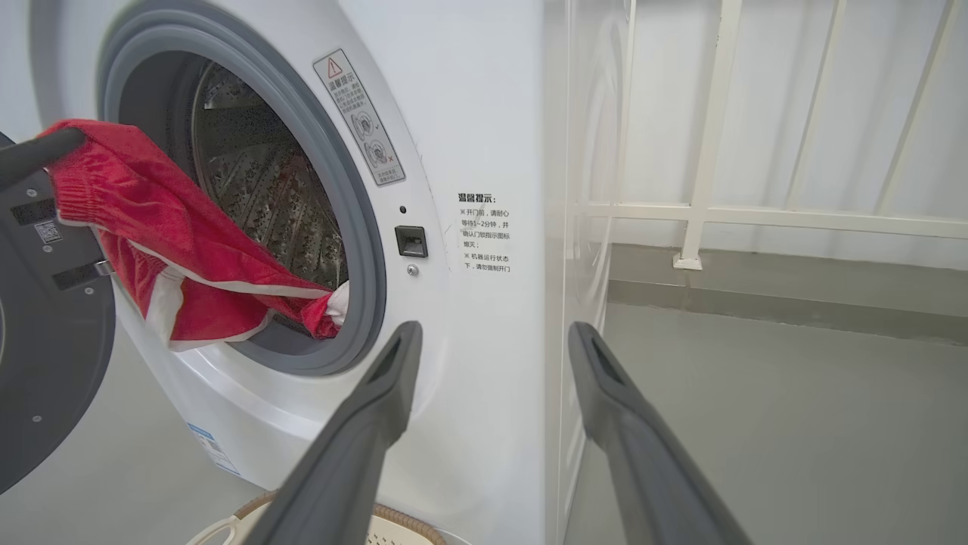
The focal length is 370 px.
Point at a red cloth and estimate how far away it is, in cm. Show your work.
Position in the image: (206, 281)
Endpoints: (134, 299), (215, 204)
Size in pixels = √((215 − 134)² + (299 − 204)²) = 125 px
Actual size ≈ 9.6 cm
Depth = focal length × actual size ÷ size in pixels = 370 × 9.6 ÷ 125 = 28.4 cm
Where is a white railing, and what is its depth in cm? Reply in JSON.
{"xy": [697, 213], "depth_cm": 91.5}
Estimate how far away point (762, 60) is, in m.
0.778
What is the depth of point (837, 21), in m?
0.695
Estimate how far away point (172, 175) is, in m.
0.269
